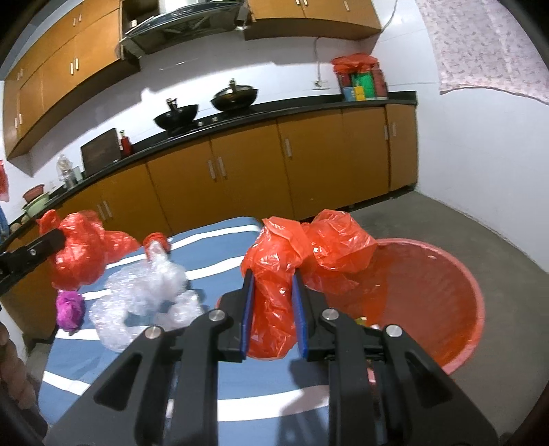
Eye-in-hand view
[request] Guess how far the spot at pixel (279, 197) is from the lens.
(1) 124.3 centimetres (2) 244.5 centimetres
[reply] 1
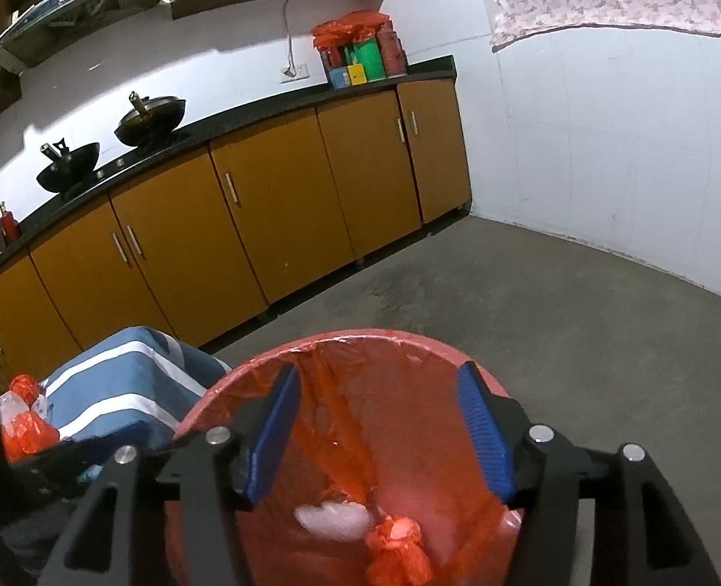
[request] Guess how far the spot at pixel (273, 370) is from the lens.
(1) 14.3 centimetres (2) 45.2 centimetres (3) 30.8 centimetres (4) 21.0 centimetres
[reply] 3
